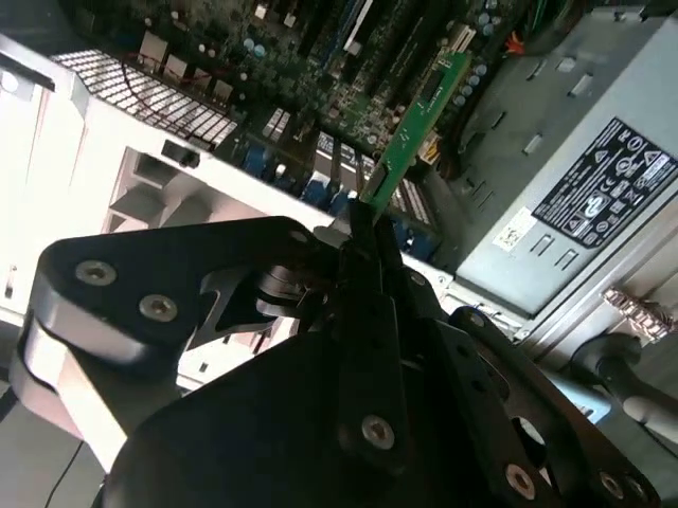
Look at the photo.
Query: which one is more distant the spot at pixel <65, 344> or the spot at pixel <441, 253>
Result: spot at pixel <441, 253>
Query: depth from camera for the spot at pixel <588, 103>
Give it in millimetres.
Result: 216
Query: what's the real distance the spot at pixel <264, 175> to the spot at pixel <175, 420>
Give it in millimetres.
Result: 217
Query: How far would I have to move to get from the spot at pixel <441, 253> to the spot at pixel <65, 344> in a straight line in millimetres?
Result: 246
